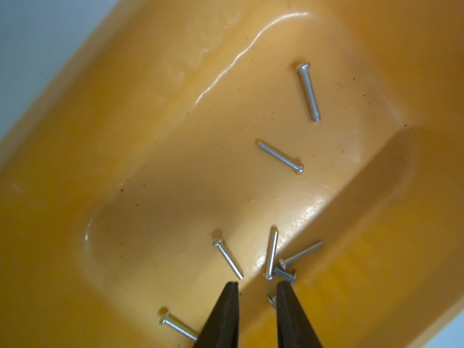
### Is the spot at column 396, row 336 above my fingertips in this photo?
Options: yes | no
no

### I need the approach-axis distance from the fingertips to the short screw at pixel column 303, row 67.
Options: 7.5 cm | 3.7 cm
7.5 cm

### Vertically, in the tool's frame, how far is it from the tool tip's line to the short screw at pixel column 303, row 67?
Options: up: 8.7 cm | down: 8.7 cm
up: 8.7 cm

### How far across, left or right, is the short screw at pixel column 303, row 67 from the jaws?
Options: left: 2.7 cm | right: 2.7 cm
right: 2.7 cm

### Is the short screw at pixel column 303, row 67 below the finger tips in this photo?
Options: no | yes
no

